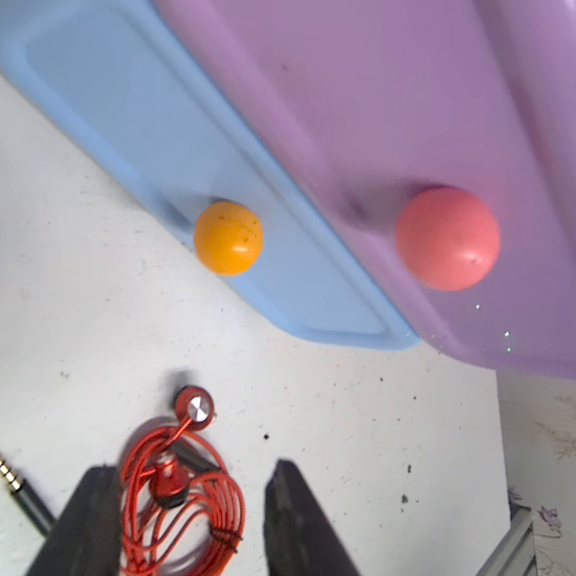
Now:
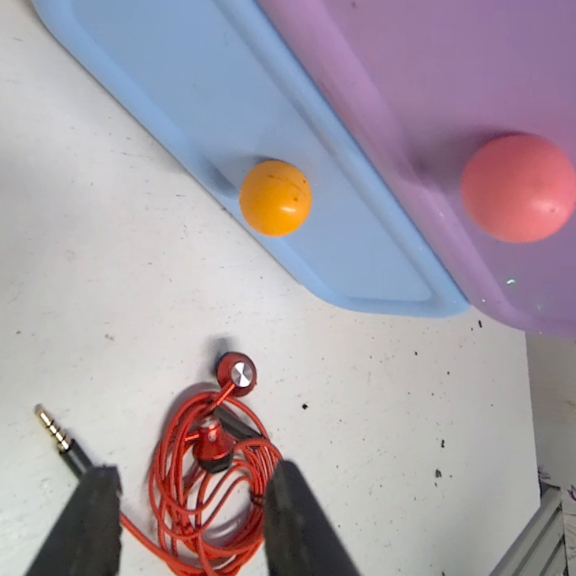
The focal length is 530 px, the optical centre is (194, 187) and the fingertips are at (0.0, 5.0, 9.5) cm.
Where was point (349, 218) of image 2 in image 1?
[301, 255]
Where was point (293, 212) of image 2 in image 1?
[244, 252]
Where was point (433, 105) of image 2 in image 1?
[366, 159]
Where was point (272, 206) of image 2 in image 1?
[224, 246]
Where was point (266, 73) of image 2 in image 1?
[213, 123]
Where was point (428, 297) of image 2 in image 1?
[382, 331]
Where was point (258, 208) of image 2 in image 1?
[210, 248]
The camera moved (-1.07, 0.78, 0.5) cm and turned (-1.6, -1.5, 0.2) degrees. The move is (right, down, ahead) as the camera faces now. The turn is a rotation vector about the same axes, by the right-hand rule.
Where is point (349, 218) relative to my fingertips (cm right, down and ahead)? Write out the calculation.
Same point in image 1: (301, 255)
Lens distortion: small
With the camera's turn undone = (301, 255) rotated by (1.6, 1.5, -0.2) degrees = (315, 240)
Disparity in x = 315 - 349 = -34 px
Pixels from centre = 315 - 194 = 121 px
Depth = (focal length * move right - pixels from centre * move ahead) / disparity = (530 * (-1.07) - 121 * 0.5) / (-34) = (-567.1 - 60.5) / (-34) = -627.6 / (-34) = 18.5 cm
Right of the camera = (x - centre x) * depth / focal length = (349 - 194) * 18.5 / 530 = 5.4 cm
Down from the camera = (y - centre y) * depth / focal length = (218 - 187) * 18.5 / 530 = 1.1 cm
Offset = (right, down, depth) - fingertips = (5.4, 1.1, 18.5) - (0.0, 5.0, 9.5) = (5.4, -3.9, 9.0) cm
Between the fingers? no
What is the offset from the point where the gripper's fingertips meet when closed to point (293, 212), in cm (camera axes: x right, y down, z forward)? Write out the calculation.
Same point in image 1: (244, 252)
Lens distortion: small
With the camera's turn undone = (244, 252) rotated by (1.6, 1.5, -0.2) degrees = (258, 237)
Disparity in x = 258 - 293 = -35 px
Pixels from centre = 258 - 194 = 64 px
Depth = (focal length * move right - pixels from centre * move ahead) / disparity = (530 * (-1.07) - 64 * 0.5) / (-35) = (-567.1 - 32) / (-35) = -599.1 / (-35) = 17.1 cm
Right of the camera = (x - centre x) * depth / focal length = (293 - 194) * 17.1 / 530 = 3.2 cm
Down from the camera = (y - centre y) * depth / focal length = (212 - 187) * 17.1 / 530 = 0.8 cm
Offset = (right, down, depth) - fingertips = (3.2, 0.8, 17.1) - (0.0, 5.0, 9.5) = (3.2, -4.2, 7.6) cm
Between the fingers? no
